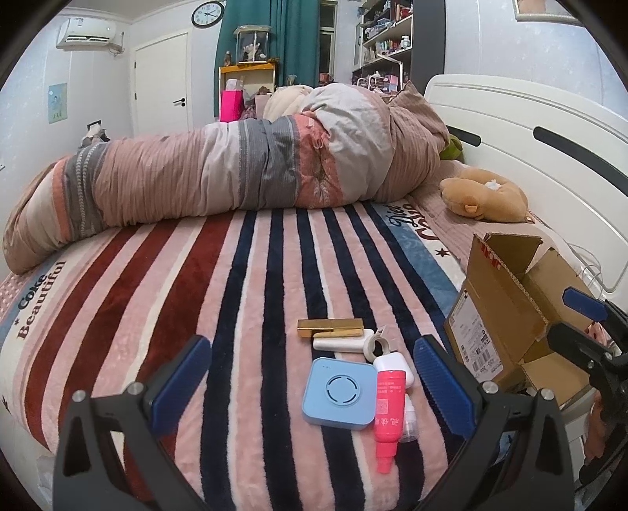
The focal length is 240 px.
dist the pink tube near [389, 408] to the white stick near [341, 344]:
4.7 inches
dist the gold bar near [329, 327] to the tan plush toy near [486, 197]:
20.1 inches
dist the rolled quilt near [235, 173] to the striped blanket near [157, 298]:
13.4 inches
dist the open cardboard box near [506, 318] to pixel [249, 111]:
106.5 inches
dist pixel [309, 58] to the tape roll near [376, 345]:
116.6 inches
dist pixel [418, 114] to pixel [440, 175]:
8.9 inches
